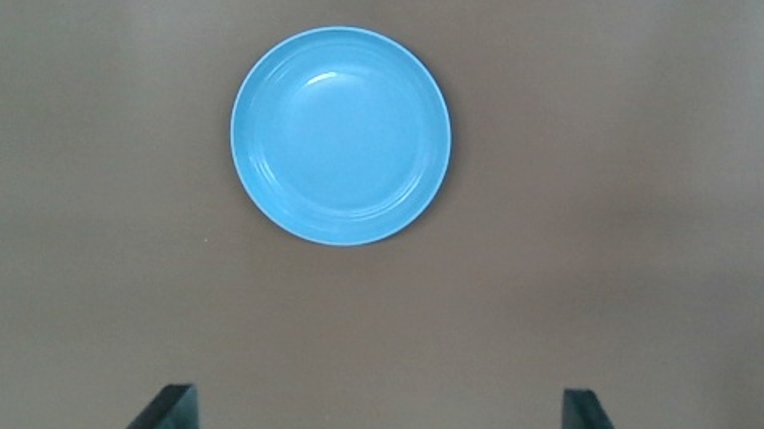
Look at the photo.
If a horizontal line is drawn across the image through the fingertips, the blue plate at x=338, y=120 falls above it.
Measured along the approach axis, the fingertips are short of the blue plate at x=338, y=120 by 42.0 cm.
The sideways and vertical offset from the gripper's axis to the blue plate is 6.7 cm to the left and 6.5 cm up.
